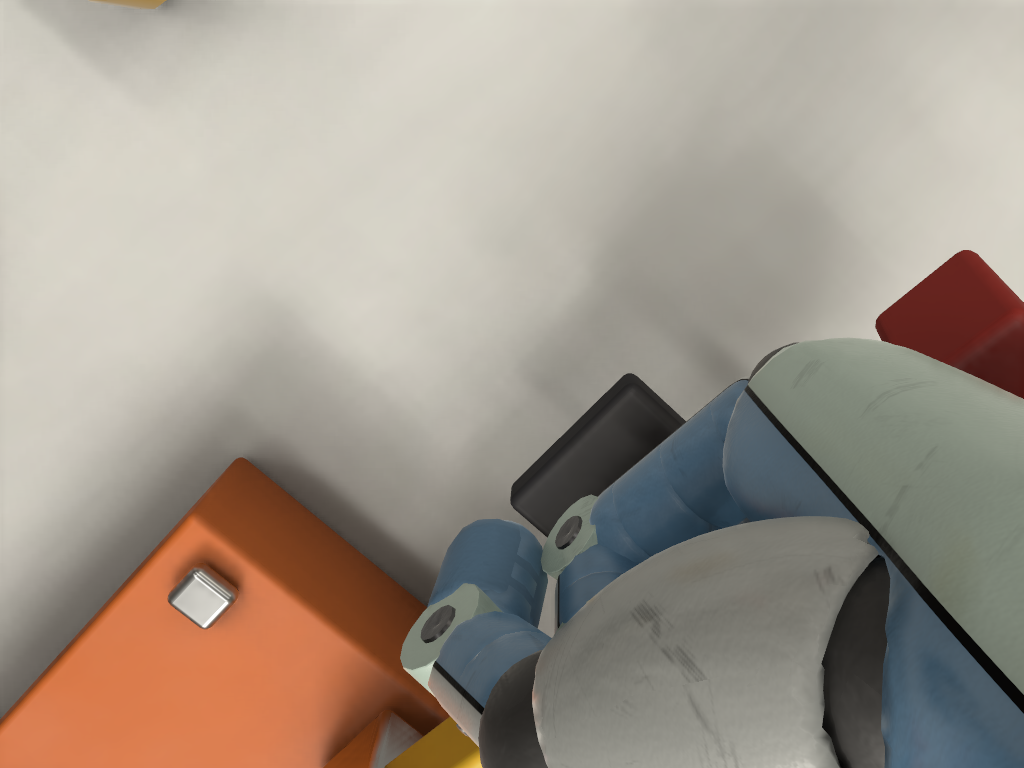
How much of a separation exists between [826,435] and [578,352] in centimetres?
13.9

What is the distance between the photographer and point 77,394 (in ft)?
0.782

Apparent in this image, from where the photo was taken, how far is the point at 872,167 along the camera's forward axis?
0.214m

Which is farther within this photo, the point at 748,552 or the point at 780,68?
the point at 780,68

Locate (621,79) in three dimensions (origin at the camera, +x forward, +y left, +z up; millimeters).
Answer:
(210, -24, 66)

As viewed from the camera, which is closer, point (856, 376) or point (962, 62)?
point (856, 376)

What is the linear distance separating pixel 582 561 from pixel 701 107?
12.2 centimetres

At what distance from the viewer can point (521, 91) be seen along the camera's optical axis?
212mm

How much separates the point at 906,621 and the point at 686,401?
0.166m

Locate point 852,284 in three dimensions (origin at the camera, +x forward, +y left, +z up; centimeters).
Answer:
(22.2, -7.8, 2.3)

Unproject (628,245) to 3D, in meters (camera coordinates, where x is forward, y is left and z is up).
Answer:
(0.221, -0.027, 0.032)

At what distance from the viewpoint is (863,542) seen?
7.7cm

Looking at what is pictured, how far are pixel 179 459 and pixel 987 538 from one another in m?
0.212

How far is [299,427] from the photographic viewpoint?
0.783 ft

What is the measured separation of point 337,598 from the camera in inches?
8.82

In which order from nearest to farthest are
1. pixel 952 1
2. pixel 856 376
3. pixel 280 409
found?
pixel 856 376 → pixel 952 1 → pixel 280 409

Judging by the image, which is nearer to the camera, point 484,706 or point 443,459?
point 484,706

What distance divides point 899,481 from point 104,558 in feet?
0.739

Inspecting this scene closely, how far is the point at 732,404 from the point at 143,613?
0.154 m

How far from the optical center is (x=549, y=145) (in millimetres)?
215

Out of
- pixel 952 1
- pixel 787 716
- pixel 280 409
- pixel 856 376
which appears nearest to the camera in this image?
pixel 787 716

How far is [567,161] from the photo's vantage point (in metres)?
0.216

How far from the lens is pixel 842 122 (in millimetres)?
211
